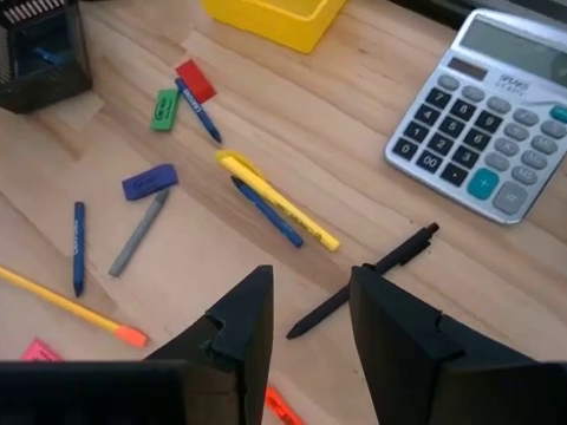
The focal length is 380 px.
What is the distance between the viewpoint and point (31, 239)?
1.157 feet

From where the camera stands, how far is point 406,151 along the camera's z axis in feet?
1.041

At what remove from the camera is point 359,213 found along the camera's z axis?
0.319m

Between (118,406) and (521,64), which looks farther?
(521,64)

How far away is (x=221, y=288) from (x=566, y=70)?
32.0 centimetres

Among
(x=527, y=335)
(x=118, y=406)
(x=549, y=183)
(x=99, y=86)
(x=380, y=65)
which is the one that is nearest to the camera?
(x=118, y=406)

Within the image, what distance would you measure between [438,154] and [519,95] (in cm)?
7.8

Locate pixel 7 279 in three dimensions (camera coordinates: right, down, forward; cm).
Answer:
(-24.9, 6.0, 34.0)

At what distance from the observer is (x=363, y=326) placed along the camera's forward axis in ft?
0.305

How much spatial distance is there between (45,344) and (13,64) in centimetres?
31.2

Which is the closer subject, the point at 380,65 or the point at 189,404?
the point at 189,404

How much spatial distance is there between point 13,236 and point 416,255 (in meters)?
0.363

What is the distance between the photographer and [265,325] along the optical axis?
0.081 meters

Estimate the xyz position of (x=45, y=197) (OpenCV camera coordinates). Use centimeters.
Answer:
(-23.0, -1.4, 36.6)

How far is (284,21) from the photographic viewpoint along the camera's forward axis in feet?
1.119

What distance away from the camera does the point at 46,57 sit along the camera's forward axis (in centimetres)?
42.2

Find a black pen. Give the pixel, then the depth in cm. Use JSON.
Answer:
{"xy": [405, 250], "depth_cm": 29.7}

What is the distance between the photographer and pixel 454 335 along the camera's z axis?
2.62 inches
